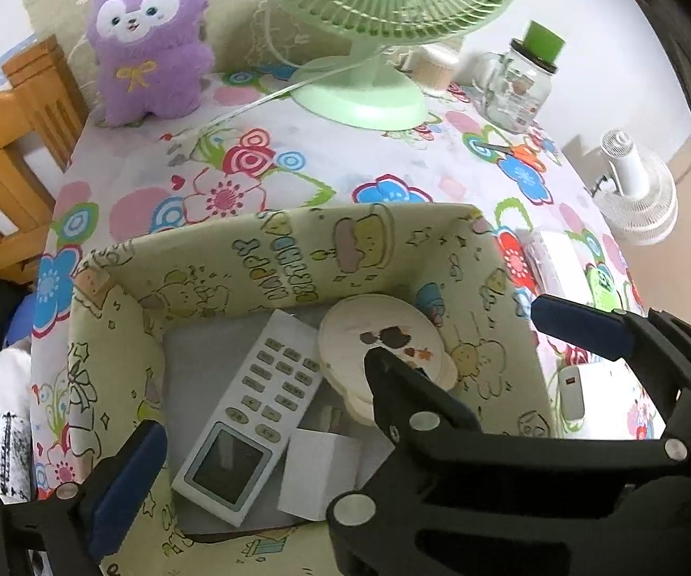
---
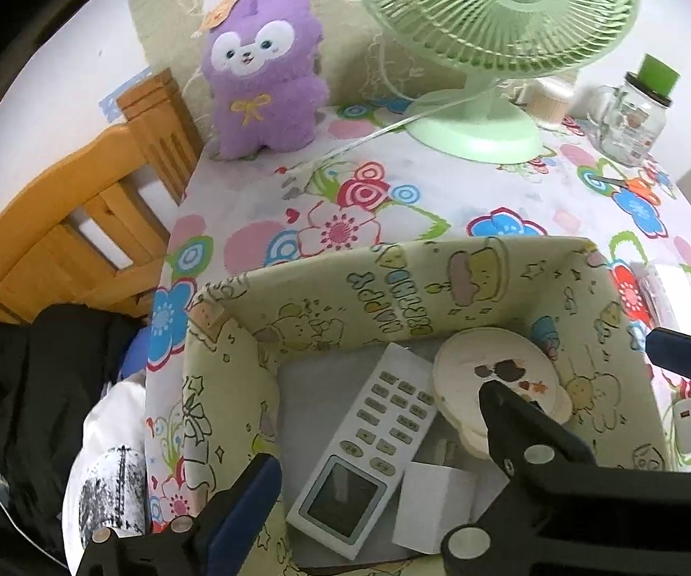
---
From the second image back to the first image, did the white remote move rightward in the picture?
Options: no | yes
no
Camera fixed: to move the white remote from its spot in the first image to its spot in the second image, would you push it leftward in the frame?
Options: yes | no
no
